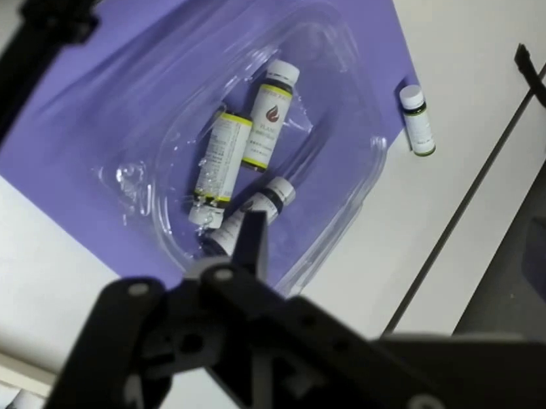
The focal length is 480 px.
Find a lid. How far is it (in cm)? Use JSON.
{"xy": [281, 71], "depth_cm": 34.0}
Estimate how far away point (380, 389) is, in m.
0.07
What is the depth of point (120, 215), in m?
0.30
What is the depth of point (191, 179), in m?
0.33
